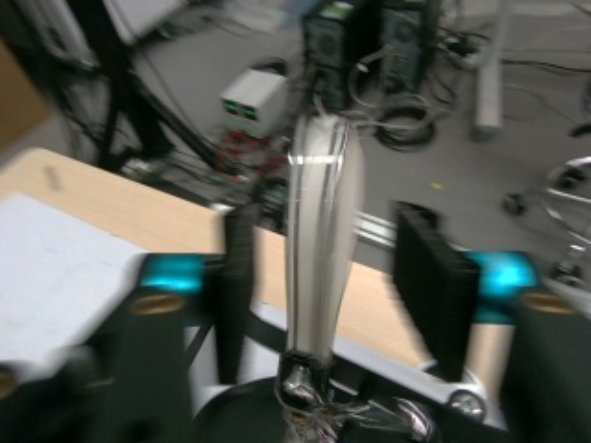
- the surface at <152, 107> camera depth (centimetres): 133
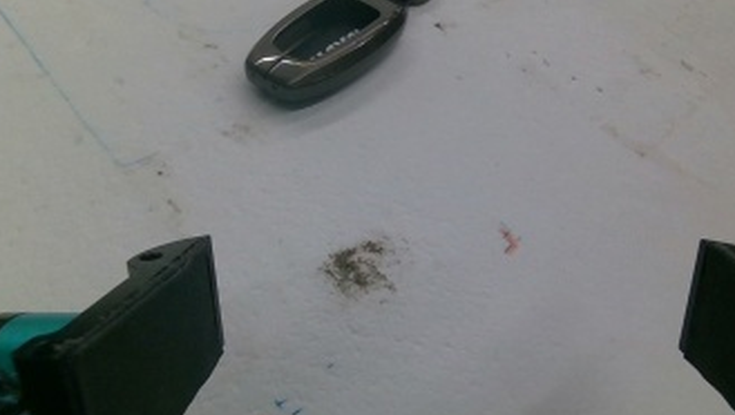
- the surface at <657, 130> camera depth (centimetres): 23
